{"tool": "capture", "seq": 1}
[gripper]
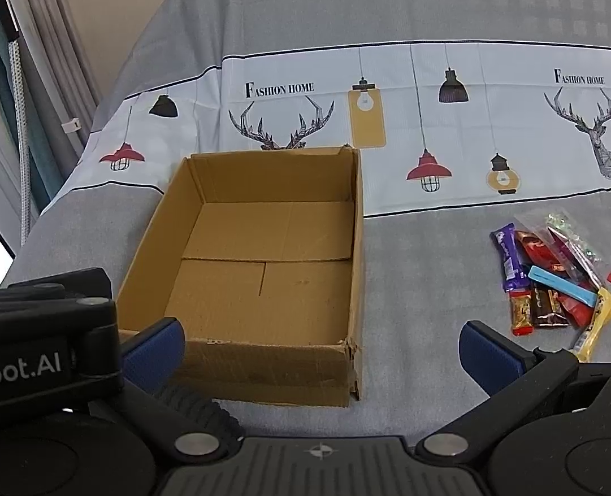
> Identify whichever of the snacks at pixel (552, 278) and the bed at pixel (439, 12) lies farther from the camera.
bed
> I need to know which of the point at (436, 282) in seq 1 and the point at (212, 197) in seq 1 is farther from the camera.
point at (212, 197) in seq 1
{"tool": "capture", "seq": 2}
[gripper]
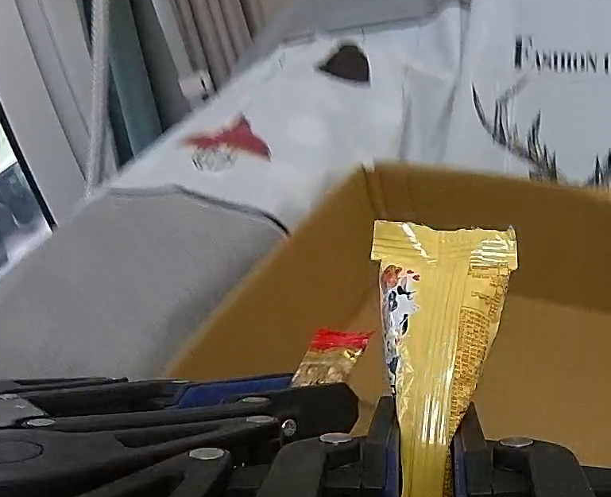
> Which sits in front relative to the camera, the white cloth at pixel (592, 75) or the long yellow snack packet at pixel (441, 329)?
long yellow snack packet
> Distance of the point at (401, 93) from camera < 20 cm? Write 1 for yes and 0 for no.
0
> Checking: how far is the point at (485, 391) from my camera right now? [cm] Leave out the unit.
36.6
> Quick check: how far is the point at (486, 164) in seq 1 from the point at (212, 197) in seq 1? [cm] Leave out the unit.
48.7
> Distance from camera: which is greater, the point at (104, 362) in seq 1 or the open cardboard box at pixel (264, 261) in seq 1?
open cardboard box at pixel (264, 261) in seq 1
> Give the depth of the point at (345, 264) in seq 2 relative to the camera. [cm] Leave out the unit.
43.0
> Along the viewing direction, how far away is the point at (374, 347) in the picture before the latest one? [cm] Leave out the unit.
52.9
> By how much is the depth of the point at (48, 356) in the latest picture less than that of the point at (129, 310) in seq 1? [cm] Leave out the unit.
17.0
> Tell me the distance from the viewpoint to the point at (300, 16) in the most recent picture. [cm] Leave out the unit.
66.7
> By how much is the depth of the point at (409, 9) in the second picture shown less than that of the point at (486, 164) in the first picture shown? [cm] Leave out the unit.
11.2
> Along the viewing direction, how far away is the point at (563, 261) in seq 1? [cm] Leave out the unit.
54.1
